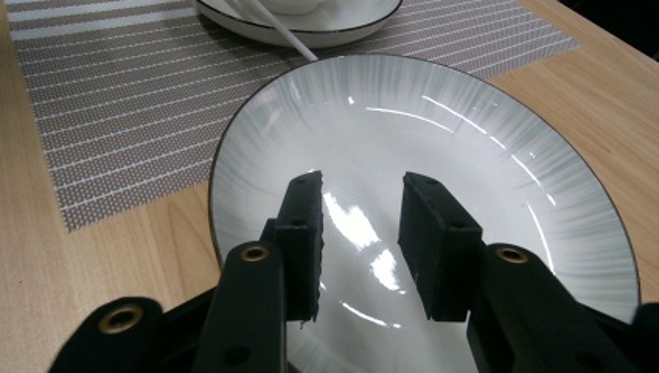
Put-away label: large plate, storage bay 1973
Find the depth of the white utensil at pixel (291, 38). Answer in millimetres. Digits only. 199
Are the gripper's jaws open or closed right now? The gripper is open, with a clear gap between its jaws.
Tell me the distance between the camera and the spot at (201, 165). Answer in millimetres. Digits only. 181
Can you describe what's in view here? A large, shiny pale plate with a dark rim and grey streaks around its edge sits on a light wooden table, with two black gripper jaws in front of it. Behind it, a woven grey-brown placemat with white stripes holds another pale, dark-rimmed dish, with a thin, light-coloured handle resting across its edge.
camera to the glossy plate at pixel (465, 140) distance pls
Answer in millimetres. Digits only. 198
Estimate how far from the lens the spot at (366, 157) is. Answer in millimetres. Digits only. 185
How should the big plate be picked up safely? Grip it gently by the rim and keep it level, since it looks breakable.
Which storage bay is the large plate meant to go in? Bay 1973
